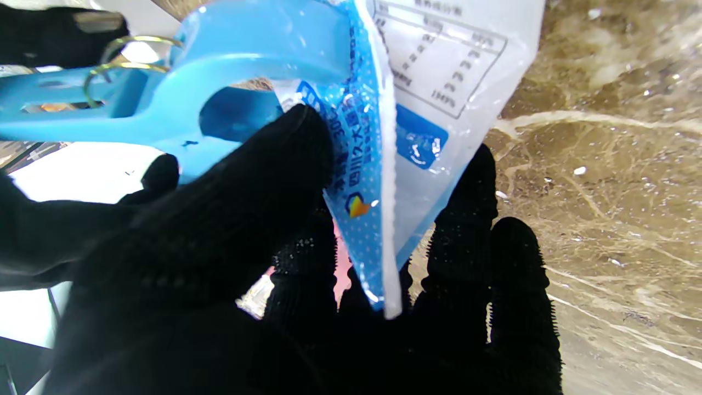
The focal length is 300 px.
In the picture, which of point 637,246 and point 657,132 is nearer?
point 657,132

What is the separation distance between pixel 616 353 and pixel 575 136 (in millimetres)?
224

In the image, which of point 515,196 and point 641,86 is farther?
point 515,196

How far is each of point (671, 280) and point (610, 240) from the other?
34mm

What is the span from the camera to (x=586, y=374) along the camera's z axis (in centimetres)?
30.6

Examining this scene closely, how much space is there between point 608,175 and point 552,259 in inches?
3.23

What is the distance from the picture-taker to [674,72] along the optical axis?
8.2 centimetres

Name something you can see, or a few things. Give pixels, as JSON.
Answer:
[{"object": "bag", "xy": [438, 82]}]

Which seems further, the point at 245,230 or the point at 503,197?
the point at 503,197

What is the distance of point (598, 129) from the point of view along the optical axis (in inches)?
4.20

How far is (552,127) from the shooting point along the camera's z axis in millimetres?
117

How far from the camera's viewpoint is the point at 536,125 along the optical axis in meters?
0.12

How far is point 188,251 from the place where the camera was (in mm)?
56

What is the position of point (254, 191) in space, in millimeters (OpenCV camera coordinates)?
(-23, -3, 67)

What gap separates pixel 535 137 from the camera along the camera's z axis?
0.12m

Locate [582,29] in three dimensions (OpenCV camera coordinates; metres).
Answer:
(0.067, -0.051, 0.087)

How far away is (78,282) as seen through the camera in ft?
0.17

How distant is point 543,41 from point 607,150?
1.95 inches
